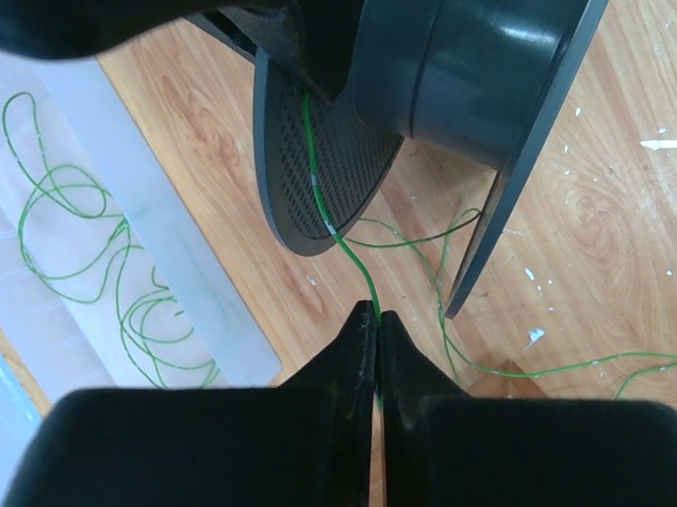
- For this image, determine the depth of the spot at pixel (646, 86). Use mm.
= 236
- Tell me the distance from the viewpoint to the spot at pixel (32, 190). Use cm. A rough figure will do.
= 41
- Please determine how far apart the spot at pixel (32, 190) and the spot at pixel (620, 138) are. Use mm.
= 450
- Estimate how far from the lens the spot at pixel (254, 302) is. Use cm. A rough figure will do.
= 36
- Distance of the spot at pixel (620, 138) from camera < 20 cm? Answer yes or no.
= No.
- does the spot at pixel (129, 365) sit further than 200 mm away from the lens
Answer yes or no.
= Yes.
